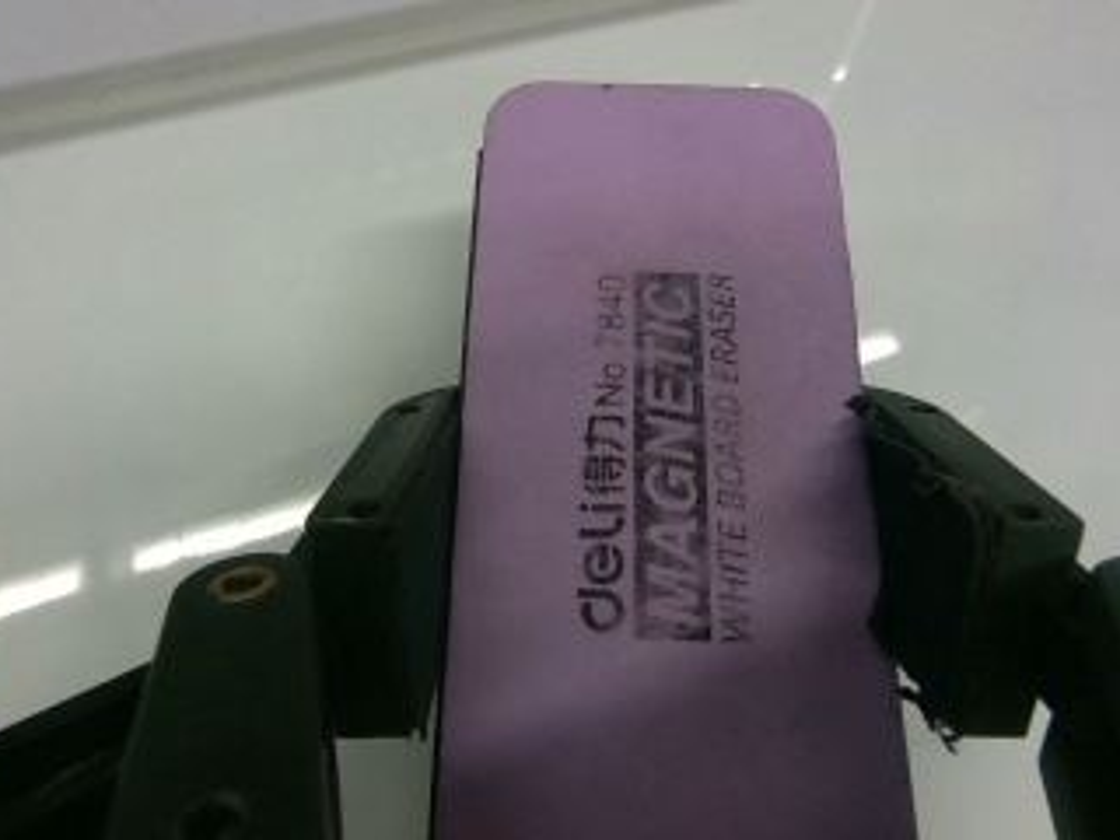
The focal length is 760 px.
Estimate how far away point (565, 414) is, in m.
0.086
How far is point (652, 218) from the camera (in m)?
0.096
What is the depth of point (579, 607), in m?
0.079
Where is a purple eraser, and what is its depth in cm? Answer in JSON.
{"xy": [670, 708], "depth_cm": 7.5}
